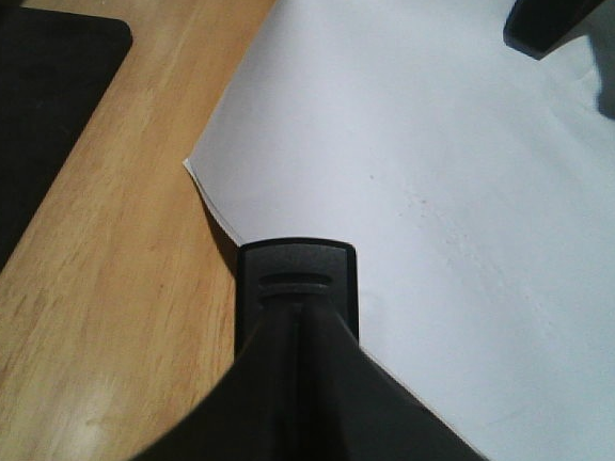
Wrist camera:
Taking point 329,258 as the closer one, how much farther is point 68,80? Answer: About 18.0 centimetres.
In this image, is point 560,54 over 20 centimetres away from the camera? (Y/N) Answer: Y.
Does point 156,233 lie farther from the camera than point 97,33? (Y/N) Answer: N.
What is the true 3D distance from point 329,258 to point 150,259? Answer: About 14.8 centimetres.
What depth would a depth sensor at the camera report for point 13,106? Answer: About 29.5 centimetres.
